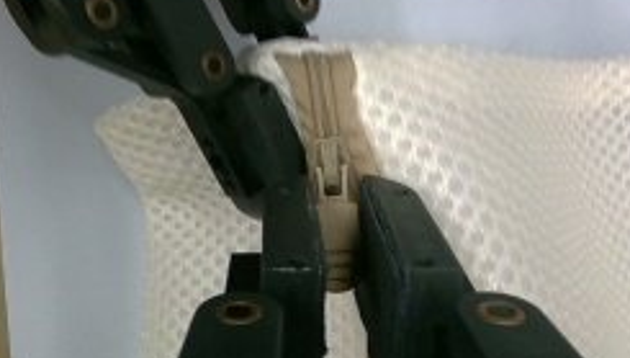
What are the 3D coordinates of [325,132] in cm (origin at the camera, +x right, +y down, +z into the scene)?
(0.2, -0.8, 10.1)

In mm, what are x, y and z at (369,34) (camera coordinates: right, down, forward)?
(17, -45, 175)

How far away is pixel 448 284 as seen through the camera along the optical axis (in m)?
0.073

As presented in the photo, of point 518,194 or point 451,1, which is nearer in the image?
point 518,194

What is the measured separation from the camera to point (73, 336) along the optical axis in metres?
0.164

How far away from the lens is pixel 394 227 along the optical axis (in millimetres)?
82

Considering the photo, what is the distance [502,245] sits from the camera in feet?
0.356

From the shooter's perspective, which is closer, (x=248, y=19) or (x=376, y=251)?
(x=376, y=251)

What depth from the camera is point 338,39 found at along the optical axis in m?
0.175

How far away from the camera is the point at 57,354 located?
0.537 ft

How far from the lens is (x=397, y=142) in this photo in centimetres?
10.0

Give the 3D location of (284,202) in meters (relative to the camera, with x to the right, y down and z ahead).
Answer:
(-0.005, 0.004, 0.092)

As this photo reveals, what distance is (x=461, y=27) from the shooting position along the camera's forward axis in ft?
0.581

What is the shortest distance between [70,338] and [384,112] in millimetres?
122

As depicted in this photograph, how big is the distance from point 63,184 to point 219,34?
0.288 feet

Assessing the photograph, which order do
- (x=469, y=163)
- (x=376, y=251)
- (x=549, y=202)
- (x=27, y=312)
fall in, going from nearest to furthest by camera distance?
1. (x=376, y=251)
2. (x=469, y=163)
3. (x=549, y=202)
4. (x=27, y=312)

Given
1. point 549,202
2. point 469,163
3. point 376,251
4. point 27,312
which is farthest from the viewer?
point 27,312

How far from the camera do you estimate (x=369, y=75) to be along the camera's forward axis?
101 millimetres

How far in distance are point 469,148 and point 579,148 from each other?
69 mm

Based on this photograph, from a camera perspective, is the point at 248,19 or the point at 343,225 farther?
the point at 248,19

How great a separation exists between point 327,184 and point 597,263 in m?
0.093

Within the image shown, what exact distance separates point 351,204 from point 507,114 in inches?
2.12
